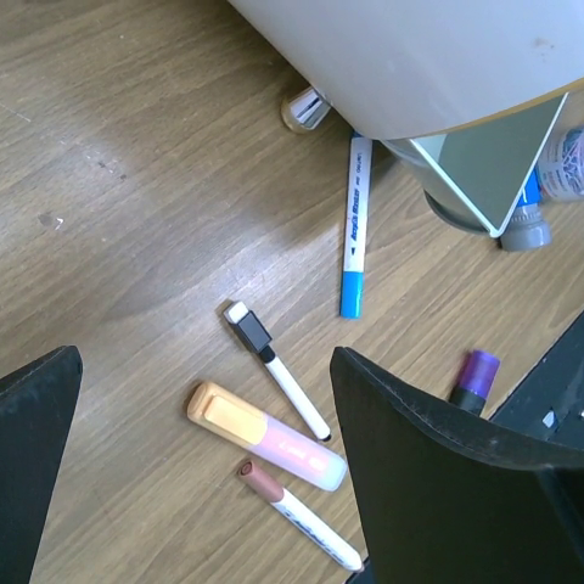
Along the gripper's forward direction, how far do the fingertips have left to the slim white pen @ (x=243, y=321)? 8 centimetres
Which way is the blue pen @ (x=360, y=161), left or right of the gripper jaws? right
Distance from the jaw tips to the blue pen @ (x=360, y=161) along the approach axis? 18 centimetres
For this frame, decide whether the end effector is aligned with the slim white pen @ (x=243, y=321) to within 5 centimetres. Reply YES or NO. NO
